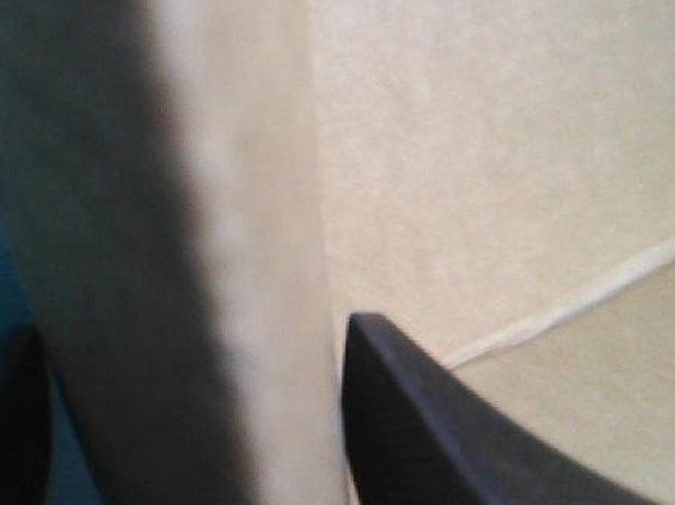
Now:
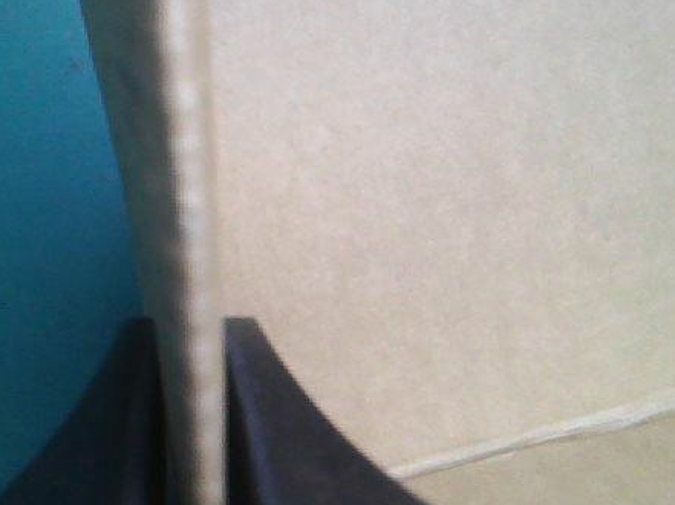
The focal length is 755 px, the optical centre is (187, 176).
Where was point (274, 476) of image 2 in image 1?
on the gripper
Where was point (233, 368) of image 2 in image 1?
on the gripper
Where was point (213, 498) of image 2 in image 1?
moved
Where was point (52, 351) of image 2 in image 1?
out of view
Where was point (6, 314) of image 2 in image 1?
out of view
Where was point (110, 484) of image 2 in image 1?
on the gripper
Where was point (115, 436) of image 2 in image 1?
on the gripper
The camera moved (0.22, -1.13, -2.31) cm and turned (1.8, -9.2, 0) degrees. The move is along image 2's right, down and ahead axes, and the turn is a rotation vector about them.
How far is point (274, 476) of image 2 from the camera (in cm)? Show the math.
Same point in image 1: it moves with the camera, so can't triangulate
Estimated depth ≈ 7.4 cm
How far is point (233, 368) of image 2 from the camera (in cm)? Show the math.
Same point in image 1: it moves with the camera, so can't triangulate
Estimated depth ≈ 9.8 cm
